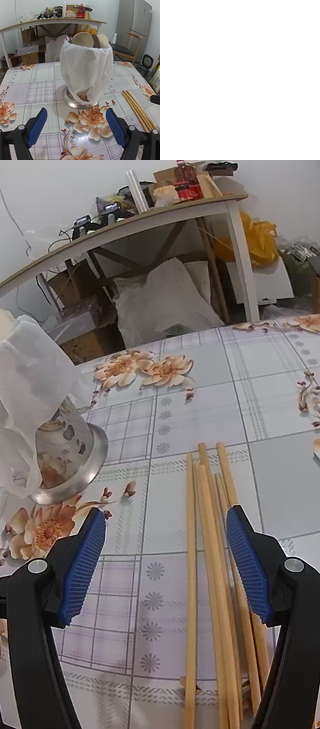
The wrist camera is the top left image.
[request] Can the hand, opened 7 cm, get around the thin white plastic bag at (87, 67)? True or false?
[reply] false
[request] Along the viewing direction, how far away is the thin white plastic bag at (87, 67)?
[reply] Depth: 16.2 cm.
